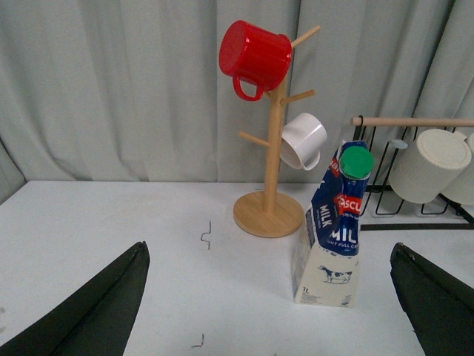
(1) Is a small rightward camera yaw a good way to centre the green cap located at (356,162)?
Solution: Yes.
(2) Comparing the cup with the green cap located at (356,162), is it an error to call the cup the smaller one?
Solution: Yes.
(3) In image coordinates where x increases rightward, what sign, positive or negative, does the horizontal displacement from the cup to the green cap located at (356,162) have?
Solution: Positive.
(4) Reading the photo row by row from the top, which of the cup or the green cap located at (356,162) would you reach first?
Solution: The cup.
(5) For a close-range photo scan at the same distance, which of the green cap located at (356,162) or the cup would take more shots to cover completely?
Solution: The cup.
